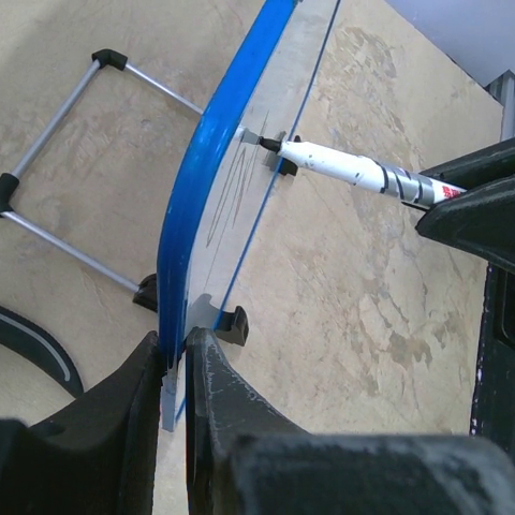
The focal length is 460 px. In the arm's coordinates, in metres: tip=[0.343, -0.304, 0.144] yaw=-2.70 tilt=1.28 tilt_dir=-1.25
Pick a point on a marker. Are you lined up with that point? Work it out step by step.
Marker: at (418, 190)
Spot straight below the gripper: (102, 390)
Offset right in the image ≈ 0.066 m
Offset up in the image ≈ 0.046 m
Image right, in the arm's axes = (cos(yaw), sin(yaw)) = (cos(-2.70), sin(-2.70)) = (-0.904, -0.427)
Image up, in the arm's axes = (-sin(yaw), cos(yaw)) = (0.427, -0.904)
Move = offset right × image right + offset up × image up = 0.066 × (-0.904, -0.427) + 0.046 × (0.427, -0.904) = (-0.040, -0.070) m
New position = tip + move = (0.343, -0.304) + (-0.040, -0.070) = (0.303, -0.374) m
Length of the move = √((-0.040)² + (-0.070)²) = 0.081 m
Lined up (within 0.02 m)? 0.081 ≥ 0.02, so no
